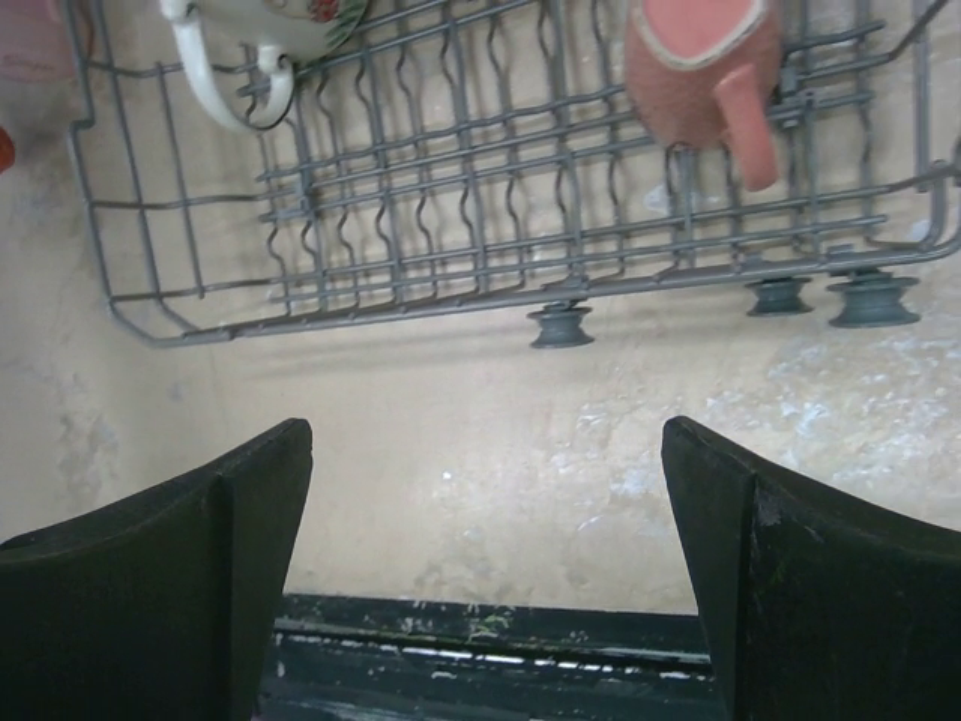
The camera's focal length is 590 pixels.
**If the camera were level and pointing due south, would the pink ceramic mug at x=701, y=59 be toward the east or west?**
west

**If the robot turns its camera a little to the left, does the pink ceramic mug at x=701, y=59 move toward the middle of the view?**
no

